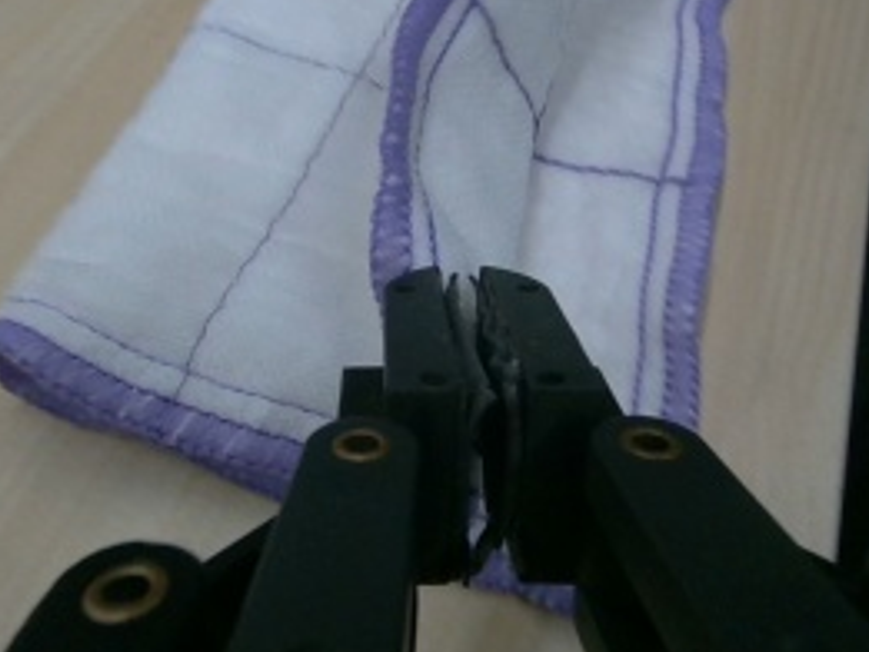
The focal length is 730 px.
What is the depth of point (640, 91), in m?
0.179
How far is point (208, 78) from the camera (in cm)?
18.2
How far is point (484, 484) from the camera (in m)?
0.084
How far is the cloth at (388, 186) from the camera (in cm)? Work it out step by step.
Actual size ≈ 14.3 cm
Edge pixels: (88, 186), (717, 186)
Size in pixels = 717 - 88 = 629 px
Depth = focal length * actual size / size in pixels = 730 * 14.3 / 629 = 16.6 cm
